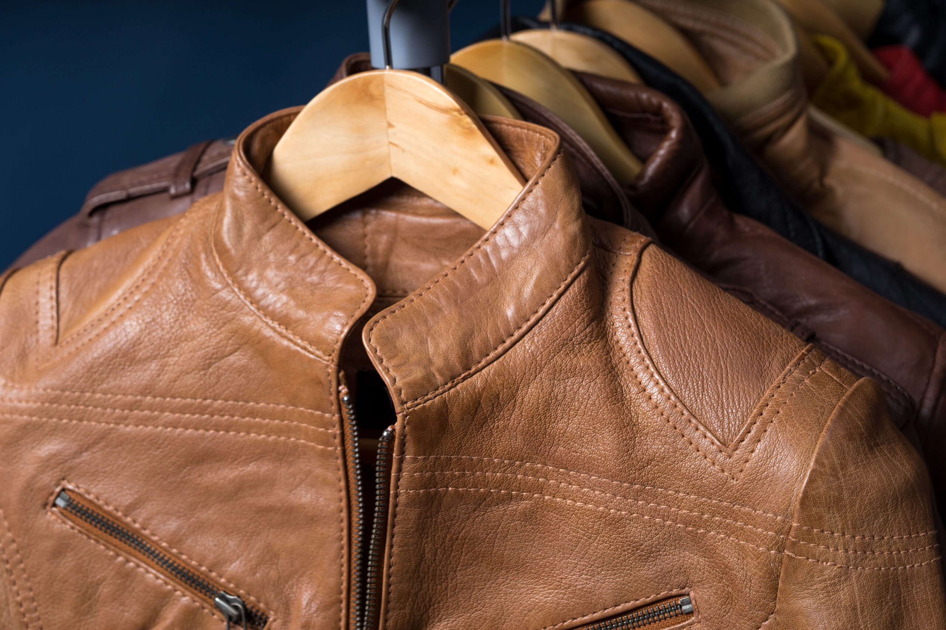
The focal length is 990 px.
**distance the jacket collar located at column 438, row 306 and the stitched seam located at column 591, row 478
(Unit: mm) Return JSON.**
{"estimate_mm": 96}

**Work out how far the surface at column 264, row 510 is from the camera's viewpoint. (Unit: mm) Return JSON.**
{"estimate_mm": 444}

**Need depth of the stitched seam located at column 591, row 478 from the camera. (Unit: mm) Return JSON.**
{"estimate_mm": 414}

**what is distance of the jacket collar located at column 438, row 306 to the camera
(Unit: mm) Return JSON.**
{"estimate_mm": 404}

